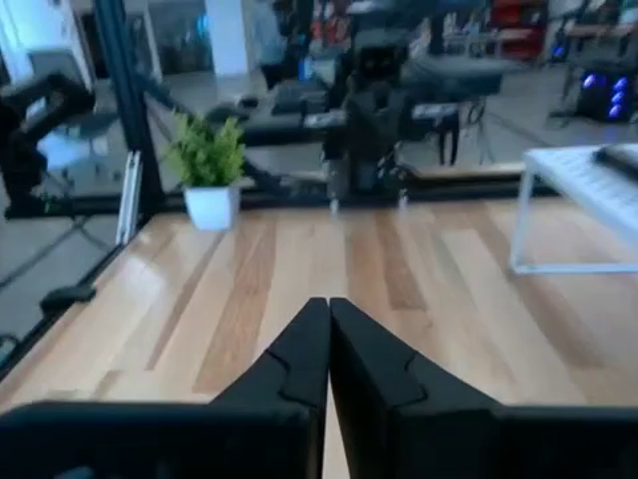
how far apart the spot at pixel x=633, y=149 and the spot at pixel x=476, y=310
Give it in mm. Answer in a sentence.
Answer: Measured point to point, the spot at pixel x=633, y=149 and the spot at pixel x=476, y=310 are 212 mm apart.
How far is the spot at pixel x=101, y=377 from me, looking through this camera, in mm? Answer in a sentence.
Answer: The camera sees the spot at pixel x=101, y=377 at a depth of 373 mm.
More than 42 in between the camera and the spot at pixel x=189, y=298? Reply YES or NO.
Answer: NO
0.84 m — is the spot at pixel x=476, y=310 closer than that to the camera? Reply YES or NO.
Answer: YES
